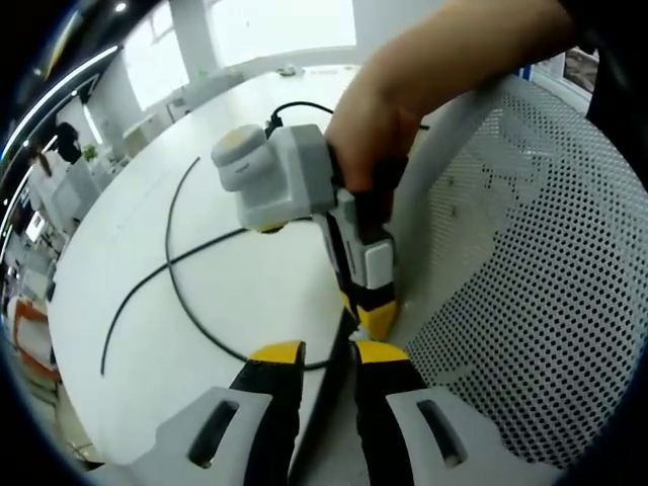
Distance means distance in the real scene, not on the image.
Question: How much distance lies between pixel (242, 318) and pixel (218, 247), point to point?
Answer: 11.8 cm

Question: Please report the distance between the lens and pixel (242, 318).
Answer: 21.7 cm

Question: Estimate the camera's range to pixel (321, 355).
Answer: 18.9 cm

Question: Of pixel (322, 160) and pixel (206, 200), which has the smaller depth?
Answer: Pixel (322, 160)

